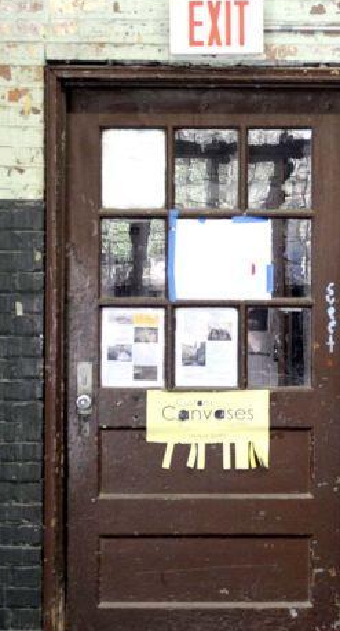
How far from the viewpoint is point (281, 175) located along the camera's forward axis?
14.5 ft

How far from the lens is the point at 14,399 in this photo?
14.4 ft

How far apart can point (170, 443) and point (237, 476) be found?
32 centimetres

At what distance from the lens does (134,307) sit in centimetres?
446

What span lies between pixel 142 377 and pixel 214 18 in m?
1.52

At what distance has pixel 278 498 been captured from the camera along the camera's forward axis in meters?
4.47

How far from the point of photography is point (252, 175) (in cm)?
444

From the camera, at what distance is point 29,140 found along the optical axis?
4.31m

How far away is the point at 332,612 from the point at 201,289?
148 cm

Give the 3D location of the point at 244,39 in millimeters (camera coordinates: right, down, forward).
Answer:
(302, -1125, 4232)

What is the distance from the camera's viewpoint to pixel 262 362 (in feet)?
14.6

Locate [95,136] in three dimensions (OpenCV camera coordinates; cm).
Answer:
(-31, -76, 442)

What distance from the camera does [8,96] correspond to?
4301 mm

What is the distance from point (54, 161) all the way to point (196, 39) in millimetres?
765

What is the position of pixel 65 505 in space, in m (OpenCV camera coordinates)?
(-0.44, 0.80, 4.49)

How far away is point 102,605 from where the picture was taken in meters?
4.51

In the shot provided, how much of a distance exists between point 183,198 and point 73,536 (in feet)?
4.95

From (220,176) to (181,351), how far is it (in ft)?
2.50
